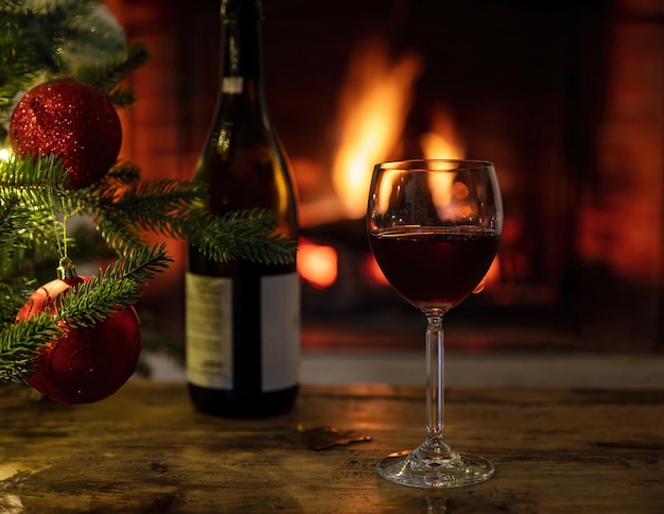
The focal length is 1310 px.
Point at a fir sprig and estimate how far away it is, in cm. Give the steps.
Position in the image: (111, 288)
Edge pixels: (60, 321), (166, 252)
Size in pixels = sqrt((166 - 60)^2 + (321 - 252)^2) = 126 px
True size ≈ 7.0 cm
Distance from the camera = focal length * true size / size in pixels = 1310 * 7.0 / 126 = 72.8 cm
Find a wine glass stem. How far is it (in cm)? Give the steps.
Position in the image: (435, 379)
Edge pixels: (434, 315), (436, 445)
Size in pixels = sqrt((436 - 434)^2 + (445 - 315)^2) = 130 px
True size ≈ 7.8 cm
Distance from the camera = focal length * true size / size in pixels = 1310 * 7.8 / 130 = 78.6 cm
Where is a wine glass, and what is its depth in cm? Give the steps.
Position in the image: (434, 277)
Edge pixels: (434, 163), (434, 484)
Size in pixels = 484 - 163 = 321 px
True size ≈ 19.1 cm
Distance from the camera = focal length * true size / size in pixels = 1310 * 19.1 / 321 = 77.9 cm
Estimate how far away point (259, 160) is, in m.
1.010
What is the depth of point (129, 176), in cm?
87.0
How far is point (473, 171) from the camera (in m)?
0.773
